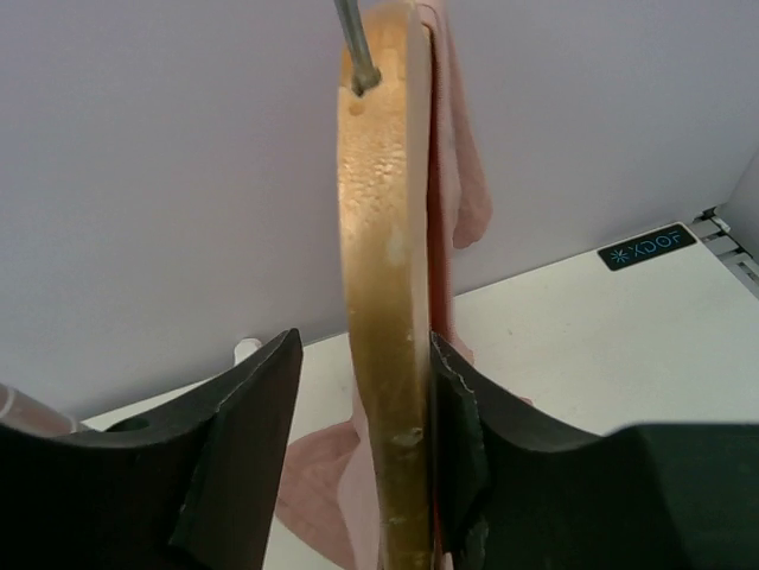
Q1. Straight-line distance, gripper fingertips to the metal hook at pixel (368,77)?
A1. 3.3 in.

